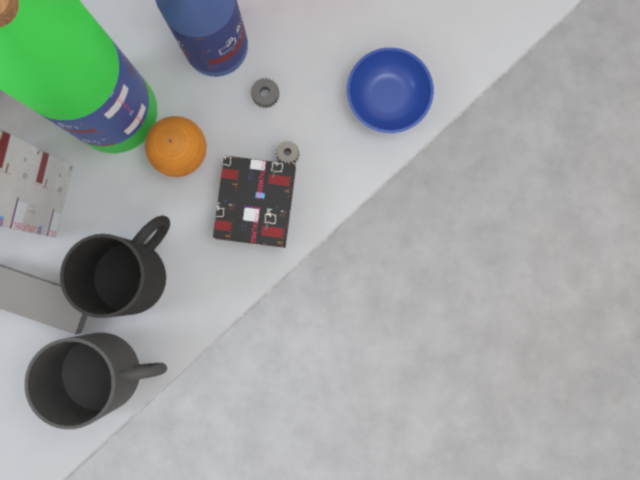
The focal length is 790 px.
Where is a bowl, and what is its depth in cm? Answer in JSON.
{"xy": [390, 90], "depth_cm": 80.1}
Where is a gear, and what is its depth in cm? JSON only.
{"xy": [265, 86], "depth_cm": 79.2}
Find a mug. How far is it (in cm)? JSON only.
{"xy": [84, 379], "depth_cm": 78.2}
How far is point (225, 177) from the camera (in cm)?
77.0
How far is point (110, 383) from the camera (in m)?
0.781
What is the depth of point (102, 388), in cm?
78.1
